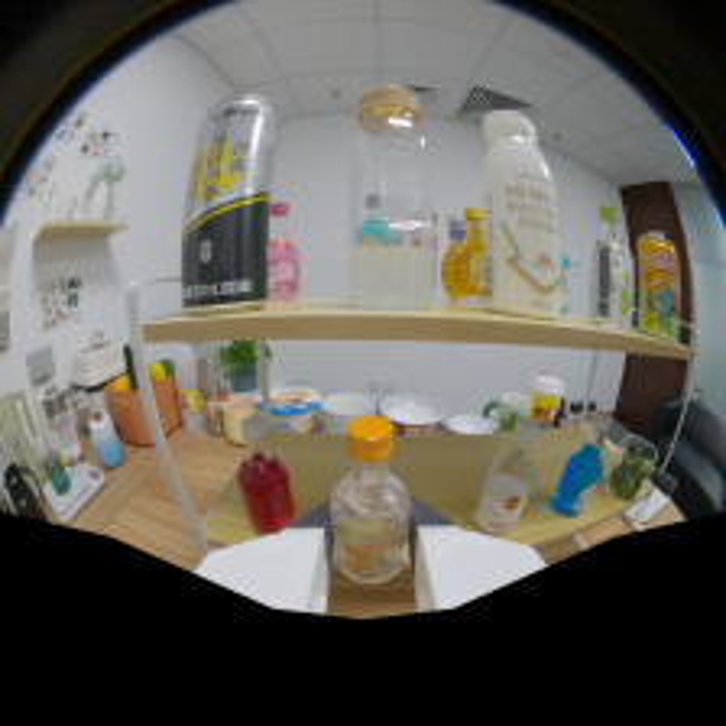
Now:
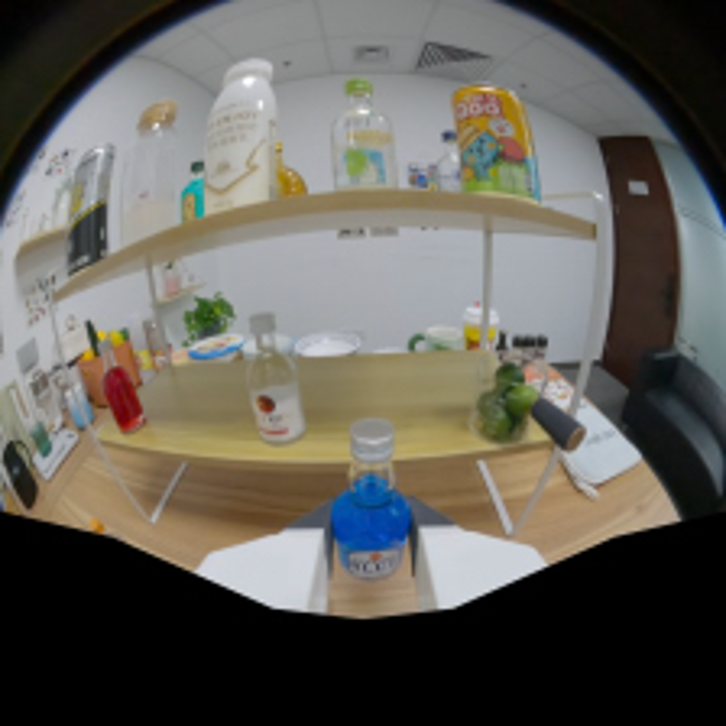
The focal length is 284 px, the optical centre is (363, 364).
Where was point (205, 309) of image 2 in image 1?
[242, 347]
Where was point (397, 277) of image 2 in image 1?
hidden
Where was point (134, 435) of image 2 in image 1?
hidden
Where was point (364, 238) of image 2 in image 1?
hidden
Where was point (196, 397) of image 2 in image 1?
hidden
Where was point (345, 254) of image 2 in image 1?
hidden
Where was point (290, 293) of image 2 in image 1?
hidden
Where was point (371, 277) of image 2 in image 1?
hidden
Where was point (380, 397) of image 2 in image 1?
[543, 477]
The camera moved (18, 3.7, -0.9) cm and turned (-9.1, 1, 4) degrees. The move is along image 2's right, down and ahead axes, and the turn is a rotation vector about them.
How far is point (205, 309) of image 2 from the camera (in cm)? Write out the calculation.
Match in image 1: (242, 347)
Lens distortion: too large to triangulate
Depth by eye ≈ 127.1 cm
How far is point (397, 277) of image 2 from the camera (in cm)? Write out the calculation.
Match in image 1: hidden, so can't triangulate
Depth by eye ≈ 193.3 cm
